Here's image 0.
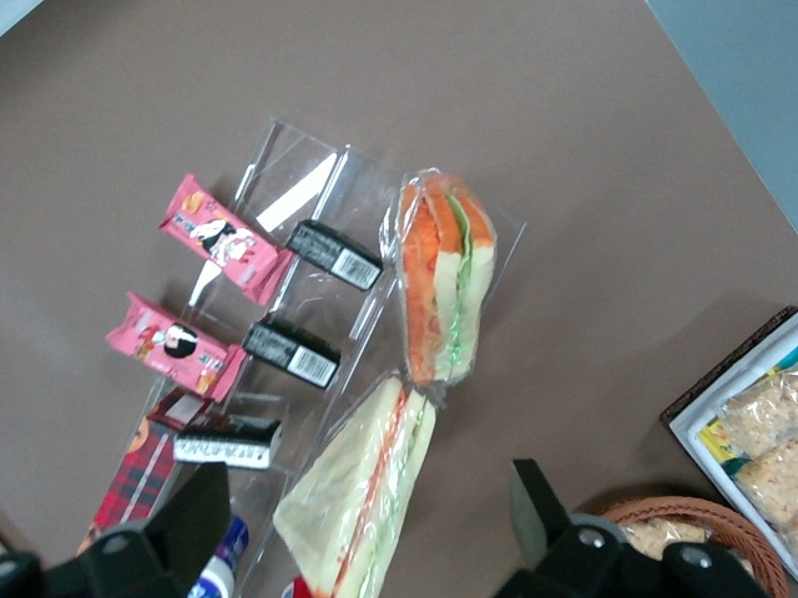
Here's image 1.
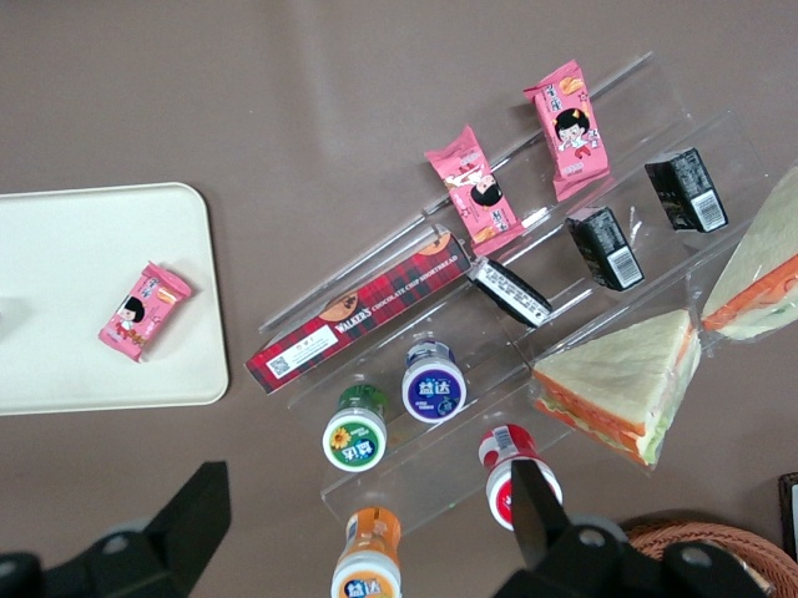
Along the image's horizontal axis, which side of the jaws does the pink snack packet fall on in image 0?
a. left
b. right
a.
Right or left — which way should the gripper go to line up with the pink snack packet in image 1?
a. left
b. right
b.
